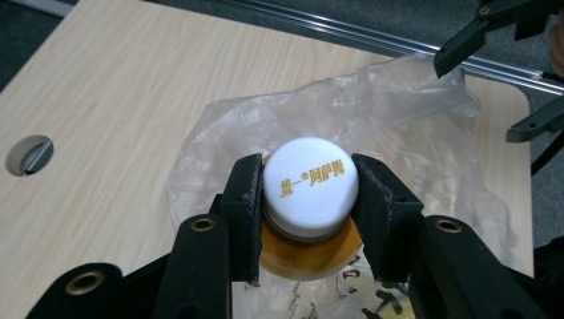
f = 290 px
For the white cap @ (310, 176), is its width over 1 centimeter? yep
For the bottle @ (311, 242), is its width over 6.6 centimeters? nope
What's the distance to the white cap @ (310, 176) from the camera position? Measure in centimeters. roughly 9.2 centimeters
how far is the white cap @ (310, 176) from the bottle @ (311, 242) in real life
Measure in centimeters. roughly 2.3 centimeters
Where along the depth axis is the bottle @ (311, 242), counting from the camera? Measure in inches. roughly 3.8 inches
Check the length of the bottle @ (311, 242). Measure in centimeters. roughly 5.0 centimeters
